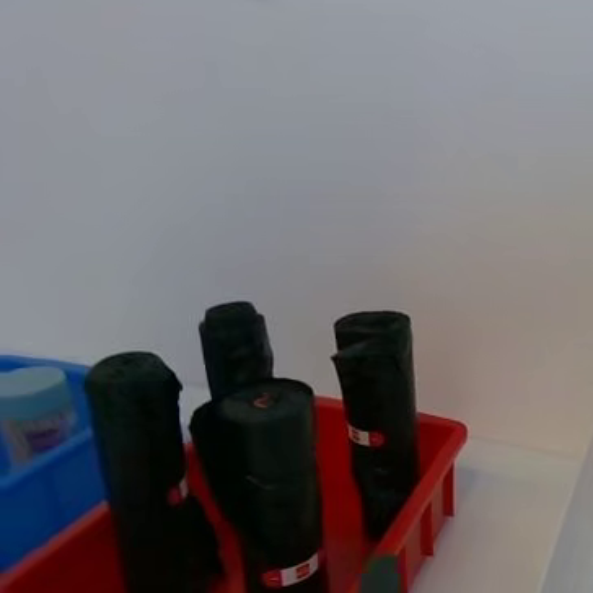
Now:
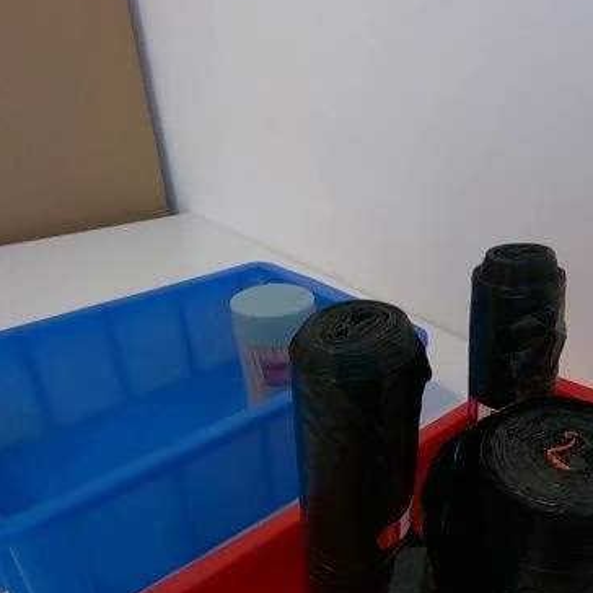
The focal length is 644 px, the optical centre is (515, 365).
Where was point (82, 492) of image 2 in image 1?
out of view
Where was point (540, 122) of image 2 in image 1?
[234, 211]
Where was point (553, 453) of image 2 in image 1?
[257, 402]
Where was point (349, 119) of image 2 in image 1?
[59, 220]
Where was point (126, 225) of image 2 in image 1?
out of view
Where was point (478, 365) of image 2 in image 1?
[216, 388]
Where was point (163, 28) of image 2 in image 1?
out of view
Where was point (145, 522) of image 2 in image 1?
out of view
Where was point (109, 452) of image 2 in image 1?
out of view
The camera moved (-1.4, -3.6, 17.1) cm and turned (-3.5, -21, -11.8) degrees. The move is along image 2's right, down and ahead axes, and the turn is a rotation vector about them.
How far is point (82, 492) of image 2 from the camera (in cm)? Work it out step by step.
In image 1: out of view, so can't triangulate
Depth ≈ 25.8 cm
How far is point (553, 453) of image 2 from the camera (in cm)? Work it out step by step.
In image 1: (257, 402)
Lens distortion: small
With the camera's turn undone = (257, 402) rotated by (3.5, 21, 11.8) degrees = (506, 335)
Parallax in y = 335 - 453 = -118 px
Pixels from centre = 335 - 365 = -30 px
Depth = (focal length · move down - pixels from centre · move ahead) / parallax = (644 · (-3.6) - (-30) · 17.1) / (-118) = (-2318.4 - (-513)) / (-118) = -1805.4 / (-118) = 15.3 cm
